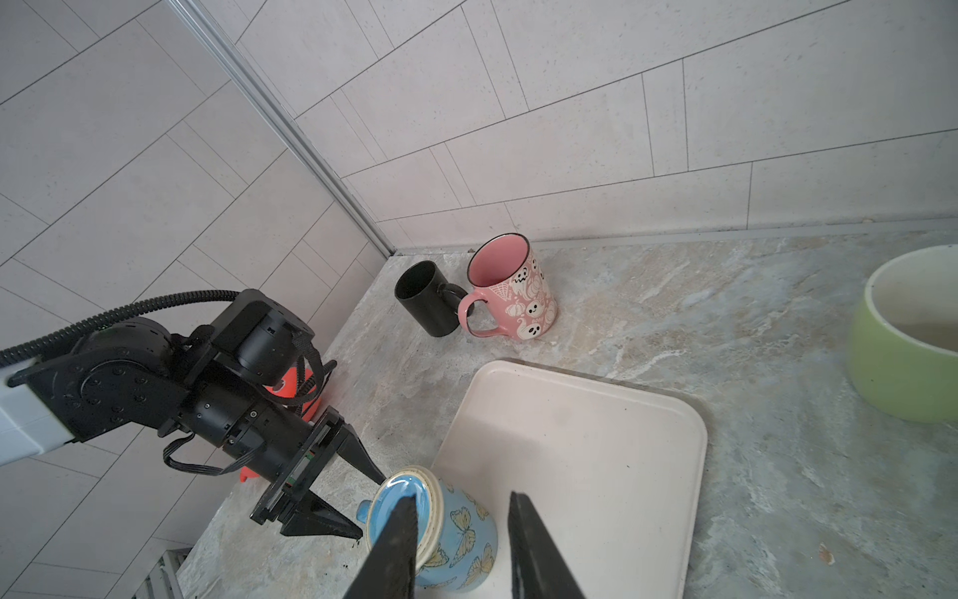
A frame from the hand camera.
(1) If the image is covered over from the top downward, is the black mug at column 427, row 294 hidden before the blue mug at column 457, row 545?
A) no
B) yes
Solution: B
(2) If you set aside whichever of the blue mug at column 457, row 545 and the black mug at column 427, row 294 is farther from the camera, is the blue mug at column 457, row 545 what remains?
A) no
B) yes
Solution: B
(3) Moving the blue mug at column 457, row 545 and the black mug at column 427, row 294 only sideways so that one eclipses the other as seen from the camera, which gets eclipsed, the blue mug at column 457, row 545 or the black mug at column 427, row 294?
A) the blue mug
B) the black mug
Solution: B
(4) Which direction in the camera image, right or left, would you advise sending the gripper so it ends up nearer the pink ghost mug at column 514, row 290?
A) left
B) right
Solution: B
